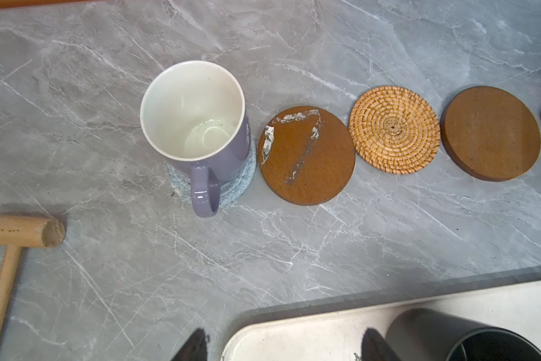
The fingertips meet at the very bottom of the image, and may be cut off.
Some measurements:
[request] What's the remaining forward stroke to the lavender mug at <193, 106>?
[reply] 0.224 metres
[request] How far off are the gripper fingertips from the glossy brown coaster at <304, 147>?
[reply] 0.231 metres
[request] In a straight line, how far is the grey coaster at <231, 189> from the fingertips?
[reply] 0.217 metres
